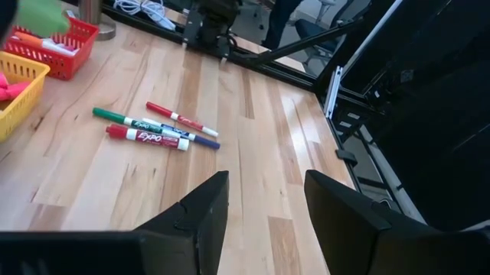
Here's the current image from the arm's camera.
[request] What is the forward (approach-axis) distance from the jaw tips to the red marker near (121, 133)?
[reply] 25.3 cm
[request] am i left of the green-capped marker near (104, 114)
(yes/no)
[reply] No
[request] offset fingertips→the yellow bin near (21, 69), gripper frame, all three axes
[reply] Left 31.5 cm, up 3.2 cm, forward 24.6 cm
[request] Tool tip moves 13 cm along its heading. Still short of the green-capped marker near (104, 114) afterwards? (yes/no)
[reply] Yes
